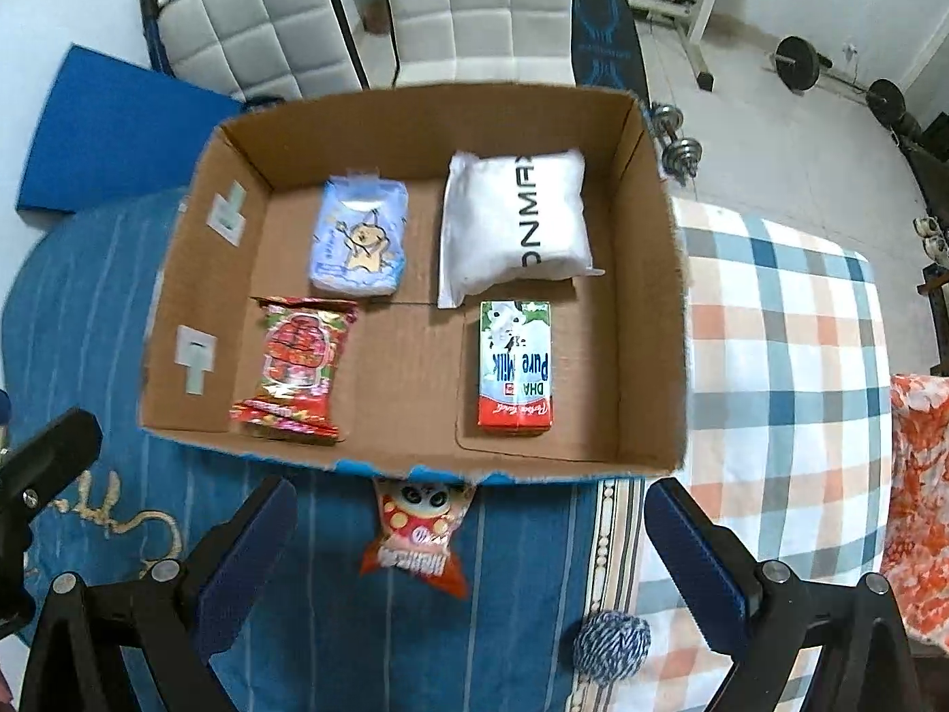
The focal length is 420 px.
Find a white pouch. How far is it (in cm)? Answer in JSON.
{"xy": [517, 219], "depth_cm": 26.7}
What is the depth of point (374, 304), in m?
0.327
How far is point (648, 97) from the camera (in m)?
1.039
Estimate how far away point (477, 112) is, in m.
0.268
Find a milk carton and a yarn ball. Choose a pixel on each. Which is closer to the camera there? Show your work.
Milk carton: at (515, 368), depth: about 27.4 cm
Yarn ball: at (612, 644), depth: about 22.2 cm
Compare the depths: 22.2 < 27.4
Closer to the camera: yarn ball
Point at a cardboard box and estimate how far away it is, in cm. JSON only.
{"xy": [650, 280], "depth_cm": 24.5}
